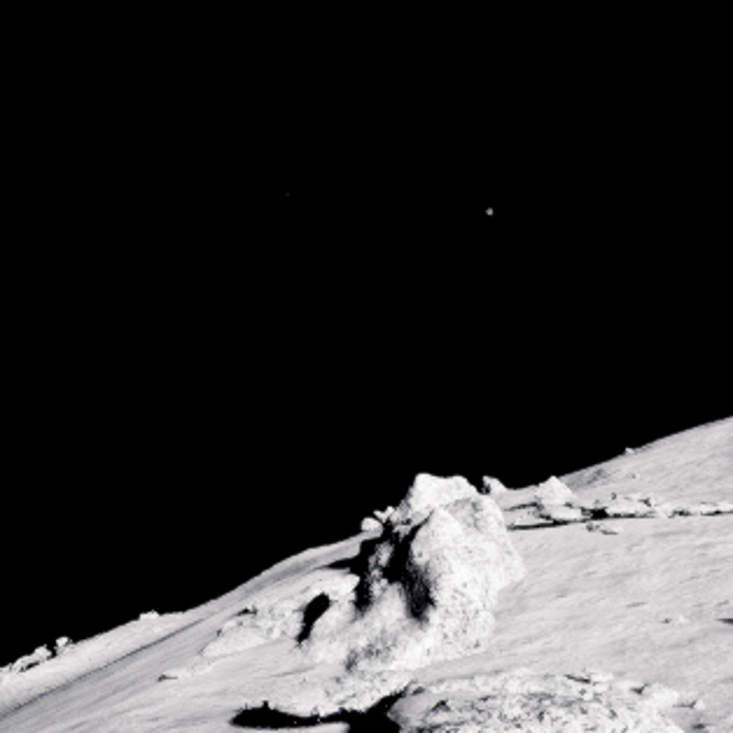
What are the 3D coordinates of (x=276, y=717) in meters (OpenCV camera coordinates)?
(-1.31, 5.07, 10.08)

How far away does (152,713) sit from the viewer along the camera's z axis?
10.9 meters

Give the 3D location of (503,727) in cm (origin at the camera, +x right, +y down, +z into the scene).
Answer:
(126, 351, 709)

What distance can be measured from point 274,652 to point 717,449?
81546 millimetres

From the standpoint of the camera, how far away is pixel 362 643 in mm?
13016

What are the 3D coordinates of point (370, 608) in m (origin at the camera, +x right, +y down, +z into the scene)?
(-0.01, 4.62, 13.71)

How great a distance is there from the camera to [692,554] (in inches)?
701

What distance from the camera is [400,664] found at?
39.5ft

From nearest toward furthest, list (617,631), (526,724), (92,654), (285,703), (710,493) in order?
(526,724), (285,703), (617,631), (92,654), (710,493)

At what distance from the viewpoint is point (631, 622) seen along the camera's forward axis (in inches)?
532

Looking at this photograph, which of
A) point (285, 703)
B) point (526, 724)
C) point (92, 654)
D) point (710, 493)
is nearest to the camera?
point (526, 724)

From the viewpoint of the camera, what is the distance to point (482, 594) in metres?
13.0

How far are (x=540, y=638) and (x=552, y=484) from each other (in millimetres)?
54875

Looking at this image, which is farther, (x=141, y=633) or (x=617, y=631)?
(x=141, y=633)

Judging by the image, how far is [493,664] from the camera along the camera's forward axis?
39.0 feet

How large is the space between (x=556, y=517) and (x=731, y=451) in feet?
203

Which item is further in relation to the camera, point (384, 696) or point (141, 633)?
point (141, 633)

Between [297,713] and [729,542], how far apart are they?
13.3 metres

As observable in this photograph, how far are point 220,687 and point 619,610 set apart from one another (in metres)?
7.50

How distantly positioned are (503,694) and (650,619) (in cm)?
667

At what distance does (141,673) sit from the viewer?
14772mm

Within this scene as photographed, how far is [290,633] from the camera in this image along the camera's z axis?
15.3m
